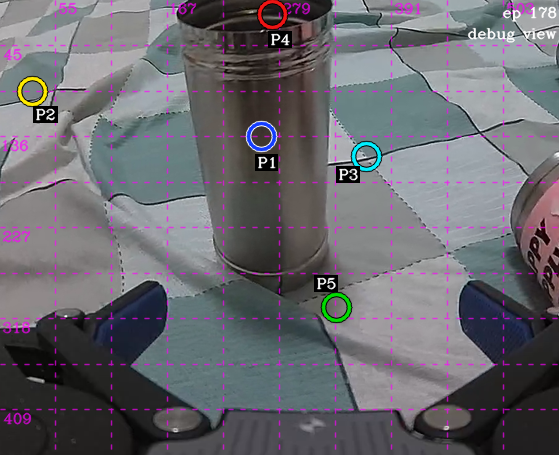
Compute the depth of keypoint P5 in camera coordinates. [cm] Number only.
24.4
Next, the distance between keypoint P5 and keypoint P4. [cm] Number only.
15.1
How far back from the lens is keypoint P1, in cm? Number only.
18.6
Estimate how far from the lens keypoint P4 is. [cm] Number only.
17.5
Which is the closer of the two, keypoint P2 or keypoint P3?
keypoint P3
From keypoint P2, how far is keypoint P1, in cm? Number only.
37.9
